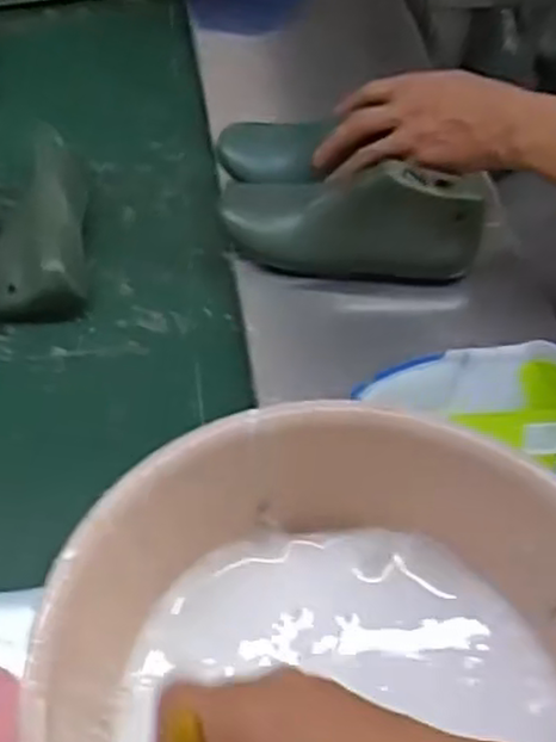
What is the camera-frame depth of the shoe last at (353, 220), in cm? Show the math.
Edges: (217, 210), (485, 220)
Actual span across the view ≈ 22.1 cm
Span in the image = sqrt((485 - 217)^2 + (220 - 210)^2) = 268 px
Focal length ≈ 850 px
Distance = focal length * actual span / span in the image = 850 * 22.1 / 268 = 70.1 cm
